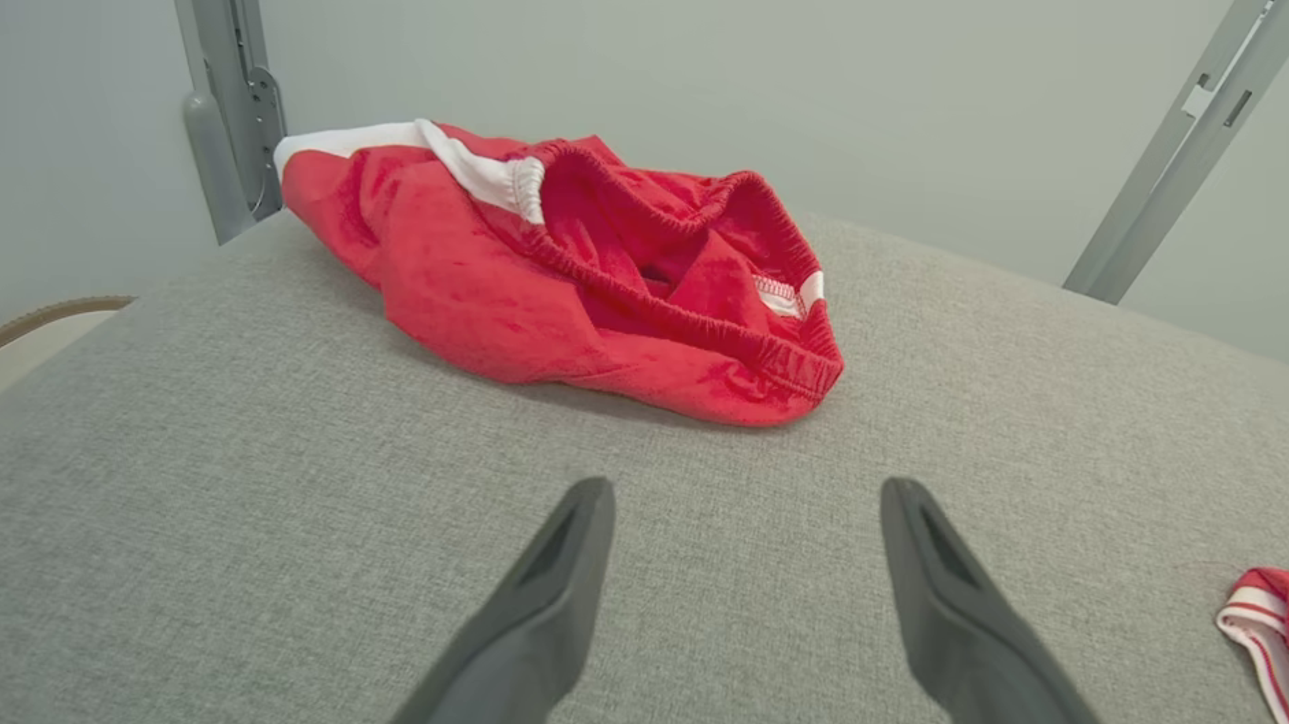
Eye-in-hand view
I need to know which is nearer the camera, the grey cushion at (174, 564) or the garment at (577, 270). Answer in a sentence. Pretty sure it's the grey cushion.
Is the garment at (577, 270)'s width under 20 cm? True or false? true
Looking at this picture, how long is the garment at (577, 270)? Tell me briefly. Looks like 23 cm.
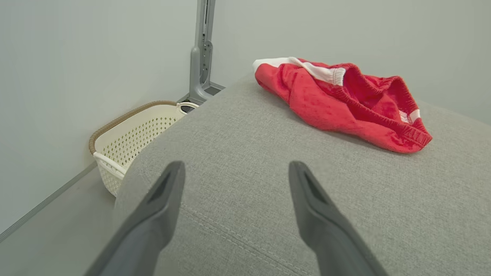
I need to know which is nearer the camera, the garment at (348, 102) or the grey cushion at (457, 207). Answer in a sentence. Pretty sure it's the grey cushion.
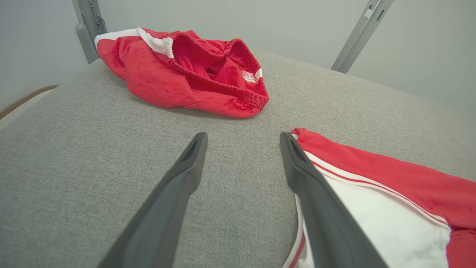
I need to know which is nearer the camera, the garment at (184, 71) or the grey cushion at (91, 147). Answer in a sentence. Pretty sure it's the grey cushion.
